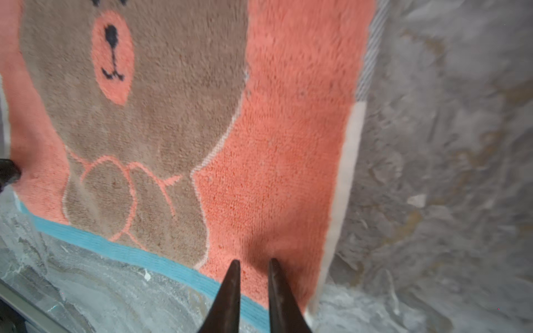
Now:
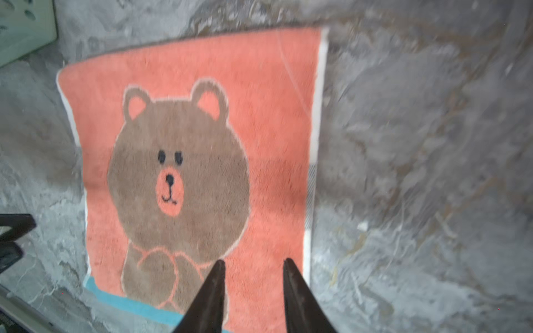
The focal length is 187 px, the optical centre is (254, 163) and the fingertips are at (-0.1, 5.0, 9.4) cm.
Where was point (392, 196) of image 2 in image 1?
[487, 146]
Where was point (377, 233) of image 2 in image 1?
[444, 212]
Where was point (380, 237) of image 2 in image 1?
[448, 219]
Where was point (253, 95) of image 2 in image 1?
out of view
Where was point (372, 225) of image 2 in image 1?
[437, 198]
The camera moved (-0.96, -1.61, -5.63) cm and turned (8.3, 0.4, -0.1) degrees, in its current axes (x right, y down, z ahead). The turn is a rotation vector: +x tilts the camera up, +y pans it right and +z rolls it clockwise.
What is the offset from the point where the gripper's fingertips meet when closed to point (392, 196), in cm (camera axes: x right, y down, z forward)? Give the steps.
Same point in image 1: (487, 146)
Lens distortion: small
With the camera's turn undone = (487, 146) rotated by (-8.3, -0.4, 0.1) degrees = (483, 174)
Shift in x = 483 - 392 = 91 px
Pixels from centre = 483 - 254 = 229 px
Depth = (focal length * move right - pixels from centre * move ahead) / shift = (187 * (-0.96) - 229 * (-5.63)) / 91 = (-179.52 - (-1289.27)) / 91 = 1109.75 / 91 = 12.2 cm
Right of the camera ~ 9.1 cm
Down from the camera ~ 2.0 cm
From the fingertips = (right, down, depth) - fingertips = (9.1, 2.0, 12.2) - (-0.1, 5.0, 9.4) = (9.2, -3.0, 2.8) cm
Would the fingertips close on that exact spot? no
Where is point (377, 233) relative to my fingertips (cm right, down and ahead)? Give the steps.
Same point in image 1: (444, 212)
Lens distortion: small
With the camera's turn undone = (444, 212) rotated by (-8.3, -0.4, 0.1) degrees = (451, 242)
Shift in x = 451 - 377 = 74 px
Pixels from centre = 451 - 254 = 197 px
Depth = (focal length * move right - pixels from centre * move ahead) / shift = (187 * (-0.96) - 197 * (-5.63)) / 74 = (-179.52 - (-1109.11)) / 74 = 929.59 / 74 = 12.6 cm
Right of the camera ~ 8.4 cm
Down from the camera ~ 4.5 cm
From the fingertips = (right, down, depth) - fingertips = (8.4, 4.5, 12.6) - (-0.1, 5.0, 9.4) = (8.5, -0.5, 3.2) cm
Would the fingertips close on that exact spot? no
